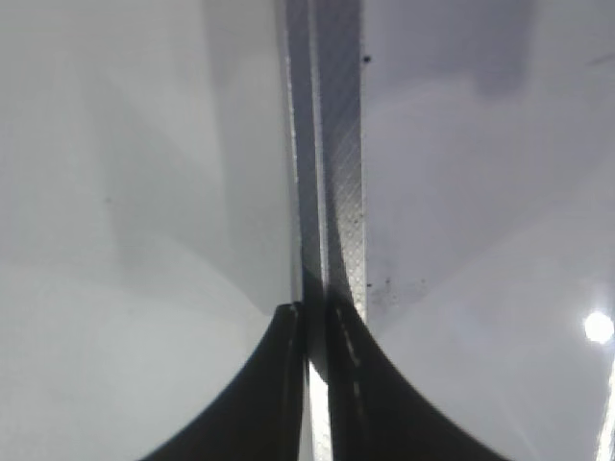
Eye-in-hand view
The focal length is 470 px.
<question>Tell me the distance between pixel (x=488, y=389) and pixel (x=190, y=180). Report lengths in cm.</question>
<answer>approx 11.6cm</answer>
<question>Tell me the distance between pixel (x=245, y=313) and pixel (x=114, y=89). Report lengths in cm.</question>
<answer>approx 7.2cm</answer>
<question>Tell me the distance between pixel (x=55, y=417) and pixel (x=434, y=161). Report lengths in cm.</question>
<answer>approx 13.9cm</answer>
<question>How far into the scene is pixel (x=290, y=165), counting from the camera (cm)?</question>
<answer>That's 12.8cm.</answer>
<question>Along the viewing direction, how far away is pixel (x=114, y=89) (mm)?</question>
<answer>That's 117mm.</answer>
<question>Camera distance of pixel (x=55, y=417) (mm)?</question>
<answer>I'd say 148mm.</answer>
